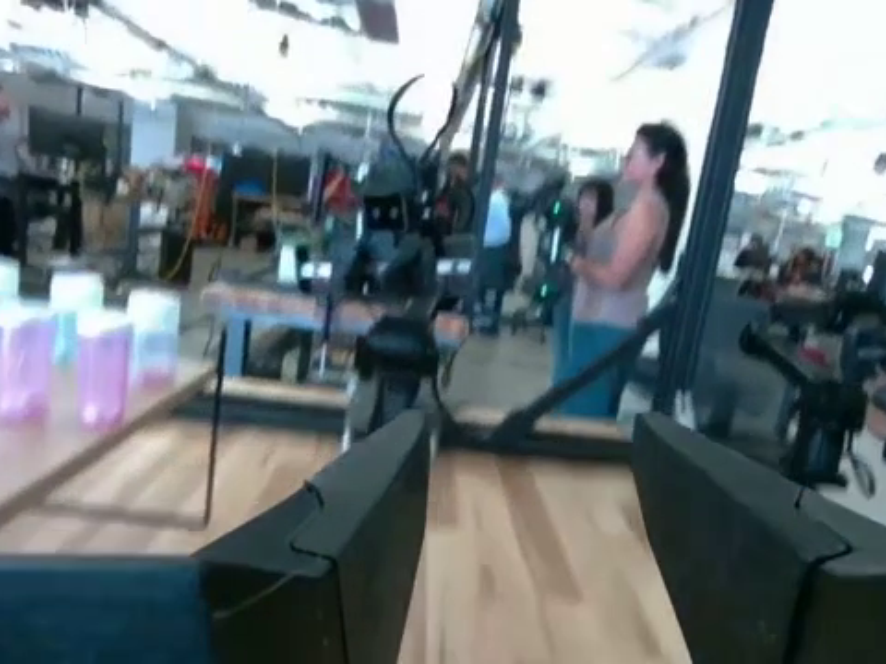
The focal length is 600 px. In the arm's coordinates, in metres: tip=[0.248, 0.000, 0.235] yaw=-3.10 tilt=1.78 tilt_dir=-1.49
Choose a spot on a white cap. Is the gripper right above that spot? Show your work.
White cap: at (74, 286)
Spot straight below the gripper: below the image
Offset right in the image: about -0.305 m
Offset up in the image: about 0.315 m
Image right, in the arm's axes = (cos(yaw), sin(yaw)) = (cos(-3.10), sin(-3.10)) = (-0.999, -0.042)
Image up, in the arm's axes = (-sin(yaw), cos(yaw)) = (0.042, -0.999)
Move = offset right * image right + offset up * image up = -0.305 * (-0.999, -0.042) + 0.315 * (0.042, -0.999) = (0.318, -0.302) m
Target = tip + move = (0.248, 0.000) + (0.318, -0.302) = (0.566, -0.302) m
Length of the move = sqrt(0.318^2 + (-0.302)^2) = 0.439 m
Lined up (within 0.02 m)? 0.439 >= 0.02, so no
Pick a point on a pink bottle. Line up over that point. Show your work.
Pink bottle: at (104, 325)
Spot straight below the gripper: below the image
Offset right in the image: about -0.216 m
Offset up in the image: about 0.212 m
Image right, in the arm's axes = (cos(yaw), sin(yaw)) = (cos(-3.10), sin(-3.10)) = (-0.999, -0.042)
Image up, in the arm's axes = (-sin(yaw), cos(yaw)) = (0.042, -0.999)
Move = offset right * image right + offset up * image up = -0.216 * (-0.999, -0.042) + 0.212 * (0.042, -0.999) = (0.225, -0.203) m
Target = tip + move = (0.248, 0.000) + (0.225, -0.203) = (0.473, -0.203) m
Length of the move = sqrt(0.225^2 + (-0.203)^2) = 0.303 m
Already lined up (within 0.02 m)? 0.303 >= 0.02, so no
